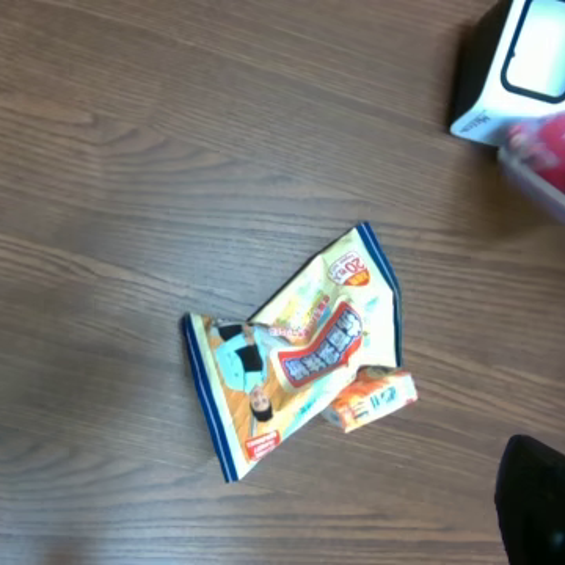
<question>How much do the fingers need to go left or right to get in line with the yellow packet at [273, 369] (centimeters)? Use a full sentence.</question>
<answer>To be in line with the yellow packet at [273, 369], the fingertips should slide 4.1 cm to the right.</answer>
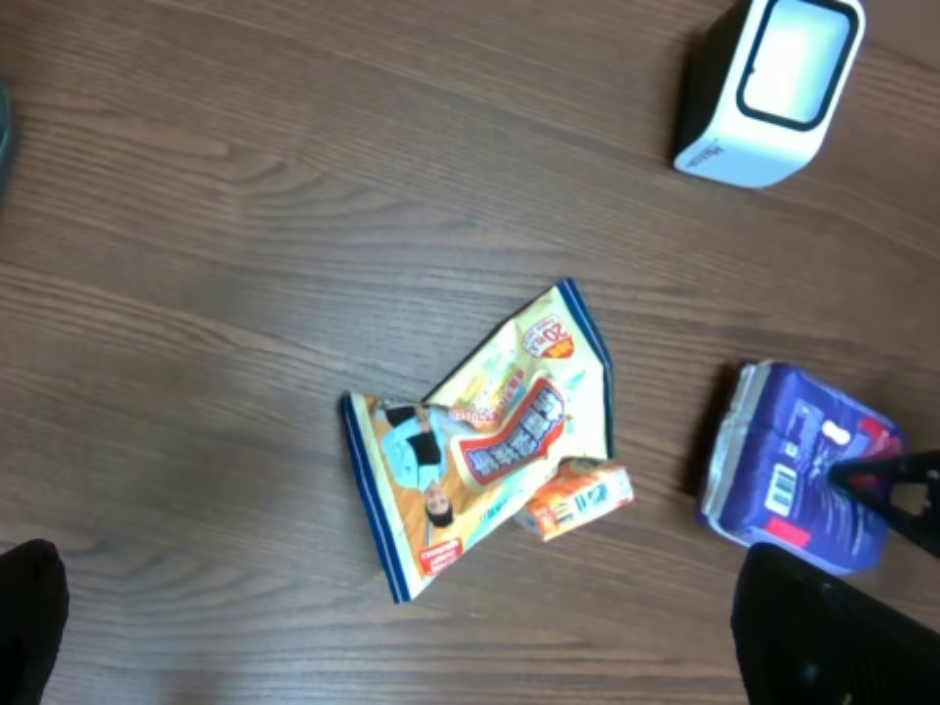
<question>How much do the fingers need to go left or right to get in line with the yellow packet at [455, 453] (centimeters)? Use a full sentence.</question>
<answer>To be in line with the yellow packet at [455, 453], the fingertips should slide 4.2 cm to the right.</answer>
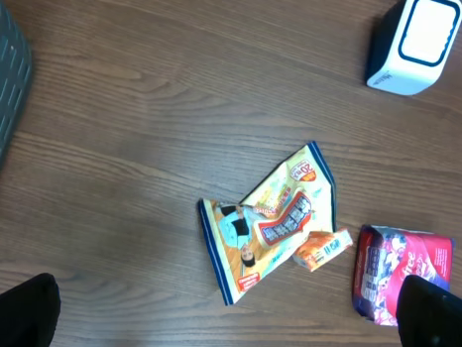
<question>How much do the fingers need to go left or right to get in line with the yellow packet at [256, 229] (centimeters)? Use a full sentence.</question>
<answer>To be in line with the yellow packet at [256, 229], the fingertips should slide 4.2 cm to the right.</answer>
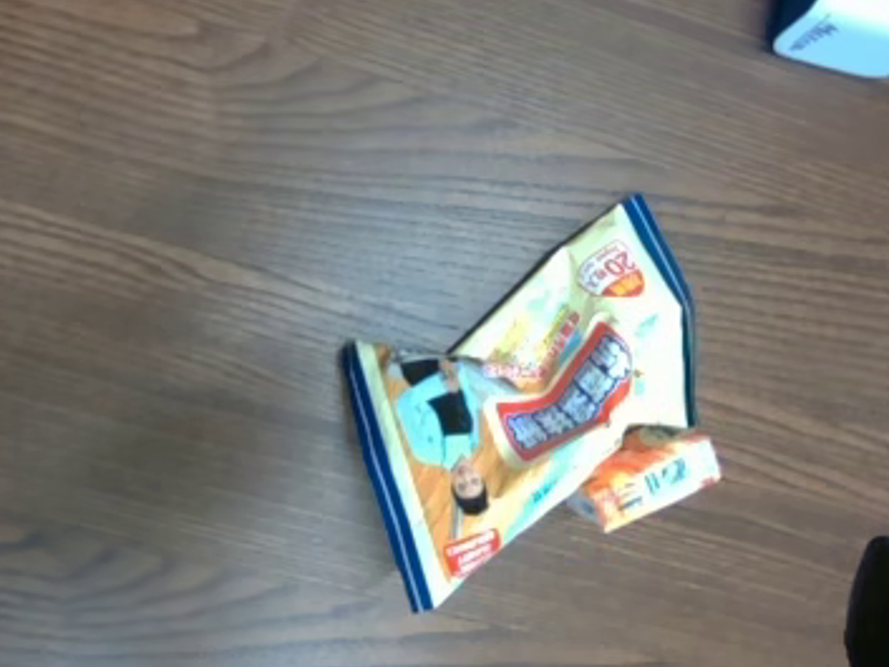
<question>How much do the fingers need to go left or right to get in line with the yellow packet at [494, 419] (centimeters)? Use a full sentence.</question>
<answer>To be in line with the yellow packet at [494, 419], the fingertips should slide 4.5 cm to the right.</answer>
